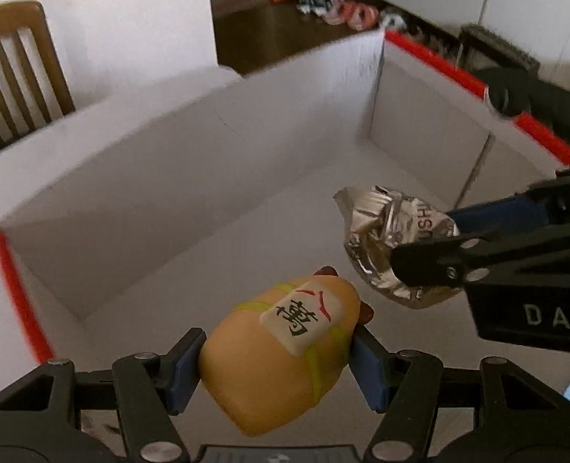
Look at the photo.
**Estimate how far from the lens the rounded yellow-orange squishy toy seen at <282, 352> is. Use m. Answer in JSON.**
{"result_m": 0.106}

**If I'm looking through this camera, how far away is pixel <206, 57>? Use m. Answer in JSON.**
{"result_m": 1.143}

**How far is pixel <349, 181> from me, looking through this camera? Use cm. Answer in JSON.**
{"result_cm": 30.3}

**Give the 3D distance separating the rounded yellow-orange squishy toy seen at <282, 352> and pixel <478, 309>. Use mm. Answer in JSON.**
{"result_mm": 55}

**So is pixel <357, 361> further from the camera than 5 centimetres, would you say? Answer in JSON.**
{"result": true}

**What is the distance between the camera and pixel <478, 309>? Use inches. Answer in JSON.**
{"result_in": 3.6}

